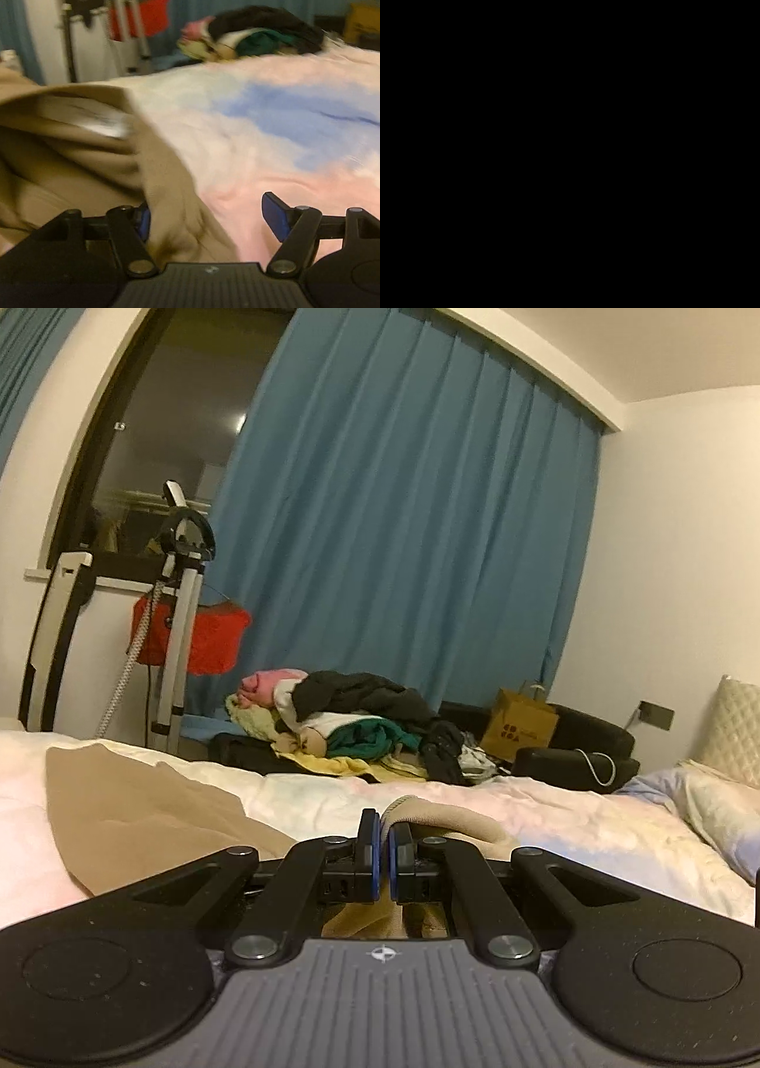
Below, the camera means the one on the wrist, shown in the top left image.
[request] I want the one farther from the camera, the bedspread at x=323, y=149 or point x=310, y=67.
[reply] That's point x=310, y=67.
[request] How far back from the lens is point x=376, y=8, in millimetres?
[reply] It's 930 mm away.
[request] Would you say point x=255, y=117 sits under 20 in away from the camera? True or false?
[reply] True.
